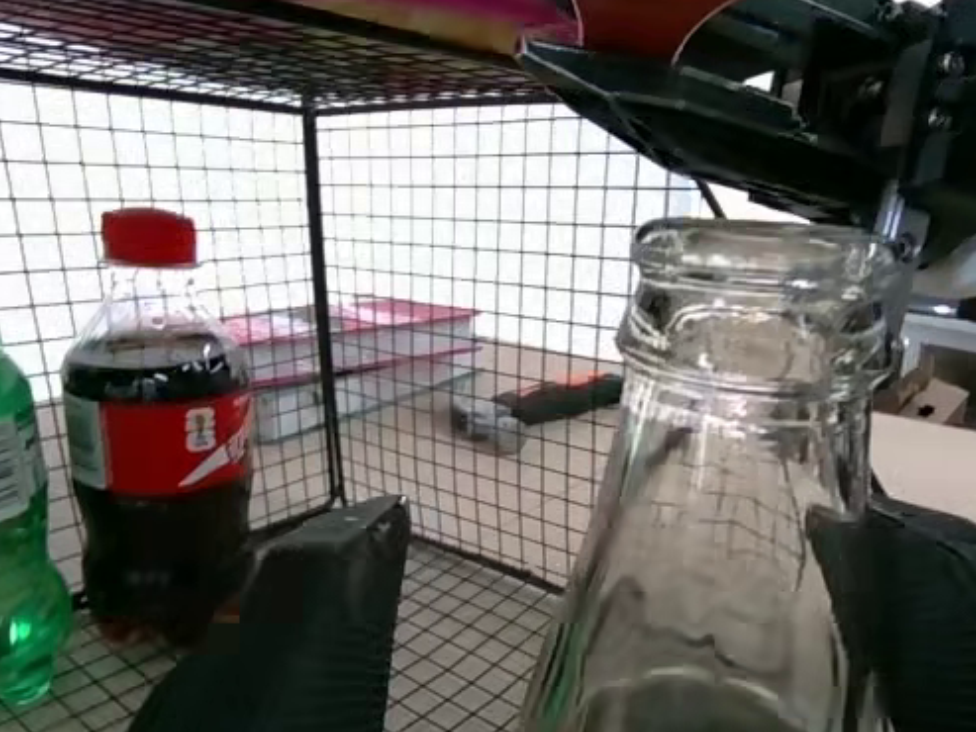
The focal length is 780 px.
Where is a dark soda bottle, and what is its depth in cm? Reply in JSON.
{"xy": [157, 400], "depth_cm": 27.3}
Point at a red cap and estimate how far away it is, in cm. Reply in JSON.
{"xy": [141, 236], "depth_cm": 25.3}
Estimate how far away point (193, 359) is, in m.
0.279
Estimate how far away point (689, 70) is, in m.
0.146
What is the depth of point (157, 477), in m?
0.281
